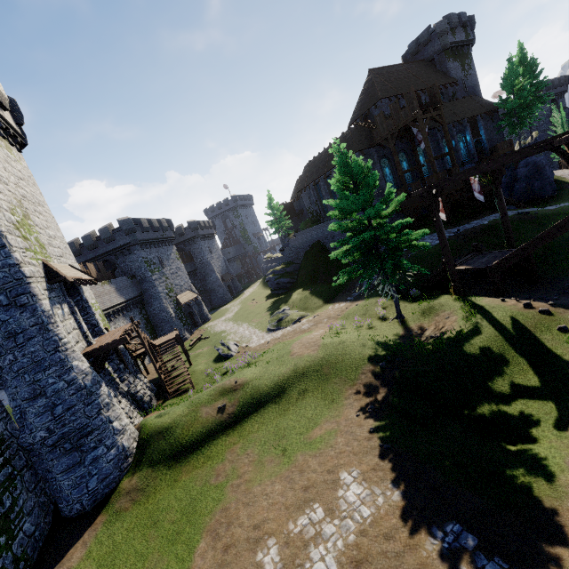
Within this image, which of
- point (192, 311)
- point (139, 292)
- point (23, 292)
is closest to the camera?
point (23, 292)

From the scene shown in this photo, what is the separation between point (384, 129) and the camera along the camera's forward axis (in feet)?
98.6

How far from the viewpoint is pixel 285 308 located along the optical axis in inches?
1171

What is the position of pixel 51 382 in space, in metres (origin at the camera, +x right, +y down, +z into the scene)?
(-9.71, 4.09, 11.84)

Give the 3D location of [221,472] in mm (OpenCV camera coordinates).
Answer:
(-2606, 7818, 11828)

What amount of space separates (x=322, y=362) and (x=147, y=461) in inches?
381

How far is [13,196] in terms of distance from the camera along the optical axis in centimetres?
1466

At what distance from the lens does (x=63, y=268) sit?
53.8 ft

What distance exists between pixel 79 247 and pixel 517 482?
43725 millimetres

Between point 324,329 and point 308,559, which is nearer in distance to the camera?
point 308,559

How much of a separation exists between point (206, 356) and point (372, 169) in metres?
27.6

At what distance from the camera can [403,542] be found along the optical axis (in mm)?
6719

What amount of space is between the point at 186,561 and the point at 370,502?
19.1ft

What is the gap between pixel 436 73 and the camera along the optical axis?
4222cm

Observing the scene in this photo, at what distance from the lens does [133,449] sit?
1341cm

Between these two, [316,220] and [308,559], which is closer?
[308,559]

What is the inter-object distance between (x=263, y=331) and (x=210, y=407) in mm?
13962

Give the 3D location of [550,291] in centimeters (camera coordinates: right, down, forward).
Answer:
(1430, 36, 1528)

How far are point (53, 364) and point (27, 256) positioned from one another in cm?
517

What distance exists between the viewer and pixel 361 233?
16125 mm

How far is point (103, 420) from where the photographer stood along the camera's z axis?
41.8 ft

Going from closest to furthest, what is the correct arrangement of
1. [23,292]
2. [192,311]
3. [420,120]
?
[23,292] → [420,120] → [192,311]

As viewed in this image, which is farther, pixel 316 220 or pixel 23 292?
pixel 316 220
